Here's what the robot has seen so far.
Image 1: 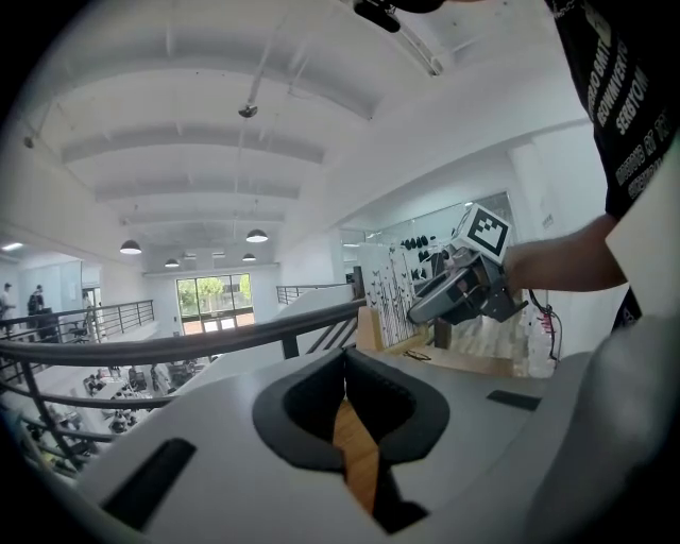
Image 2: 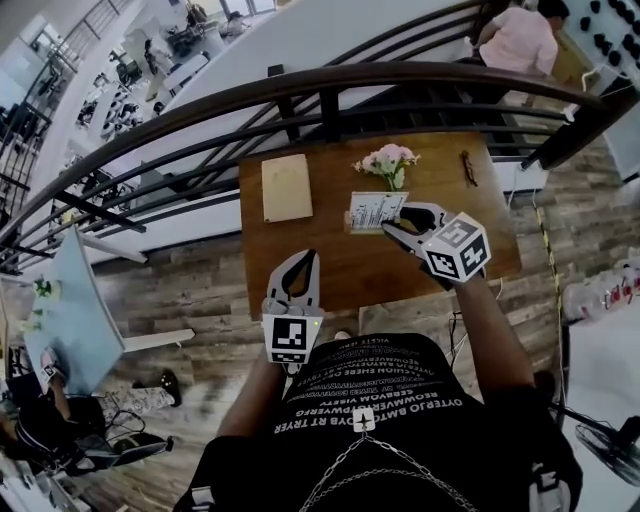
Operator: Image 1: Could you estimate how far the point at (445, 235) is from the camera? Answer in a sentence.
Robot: It's about 309 centimeters away.
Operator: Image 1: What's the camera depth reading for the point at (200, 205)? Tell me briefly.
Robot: Approximately 344 centimeters.
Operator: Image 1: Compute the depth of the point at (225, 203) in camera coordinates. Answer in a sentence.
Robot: It's roughly 377 centimeters from the lens.
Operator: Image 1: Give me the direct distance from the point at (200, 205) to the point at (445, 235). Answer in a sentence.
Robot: I'd say 629 centimeters.
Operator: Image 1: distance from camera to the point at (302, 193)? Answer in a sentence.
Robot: It's about 402 centimeters away.
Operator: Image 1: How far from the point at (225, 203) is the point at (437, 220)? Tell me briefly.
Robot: Best guess: 549 centimeters.
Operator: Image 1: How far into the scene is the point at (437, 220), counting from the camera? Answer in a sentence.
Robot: It's roughly 320 centimeters from the lens.
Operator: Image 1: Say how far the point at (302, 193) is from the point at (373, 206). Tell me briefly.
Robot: 242 centimeters
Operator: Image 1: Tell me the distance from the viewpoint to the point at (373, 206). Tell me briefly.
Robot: Roughly 249 centimeters.
